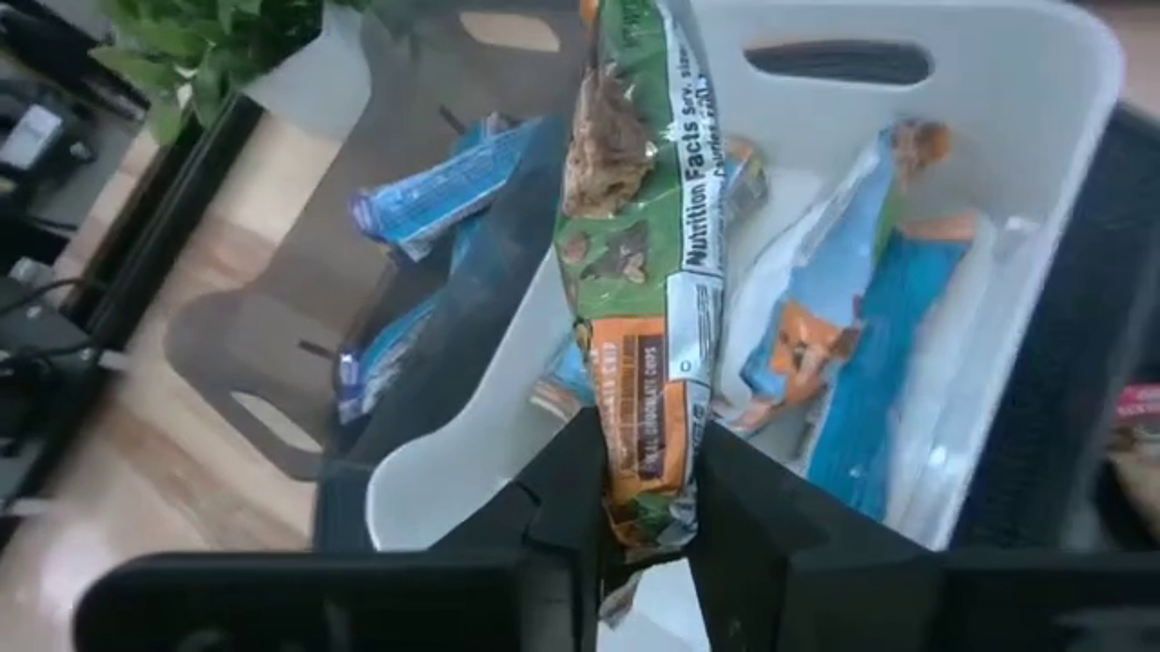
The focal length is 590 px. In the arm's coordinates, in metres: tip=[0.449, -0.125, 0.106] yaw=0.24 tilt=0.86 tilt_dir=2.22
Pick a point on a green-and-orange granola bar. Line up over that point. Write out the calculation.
Green-and-orange granola bar: pixel (646, 216)
Spot straight below the gripper: (639, 429)
Error right in the image ≈ 0.013 m
Error up in the image ≈ 0.025 m
Image right, in the arm's axes = (cos(yaw), sin(yaw)) = (cos(0.24), sin(0.24)) = (0.971, 0.238)
Image up, in the arm's axes = (-sin(yaw), cos(yaw)) = (-0.238, 0.971)
Move = error right × image right + error up × image up = 0.013 × (0.971, 0.238) + 0.025 × (-0.238, 0.971) = (0.007, 0.027) m
Goal = tip + move = (0.449, -0.125) + (0.007, 0.027) = (0.456, -0.098) m
Distance to move = √(0.007² + 0.027²) = 0.028 m
Already lined up (within 0.02 m)? 0.028 ≥ 0.02, so no
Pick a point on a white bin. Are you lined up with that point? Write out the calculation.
White bin: pixel (1015, 73)
Spot straight below the gripper: (639, 429)
Error right in the image ≈ 0.090 m
Error up in the image ≈ 0.092 m
Image right, in the arm's axes = (cos(yaw), sin(yaw)) = (cos(0.24), sin(0.24)) = (0.971, 0.238)
Image up, in the arm's axes = (-sin(yaw), cos(yaw)) = (-0.238, 0.971)
Move = error right × image right + error up × image up = 0.090 × (0.971, 0.238) + 0.092 × (-0.238, 0.971) = (0.065, 0.111) m
Goal = tip + move = (0.449, -0.125) + (0.065, 0.111) = (0.514, -0.014) m
Distance to move = √(0.065² + 0.111²) = 0.129 m
Lined up (within 0.02 m)? 0.129 ≥ 0.02, so no
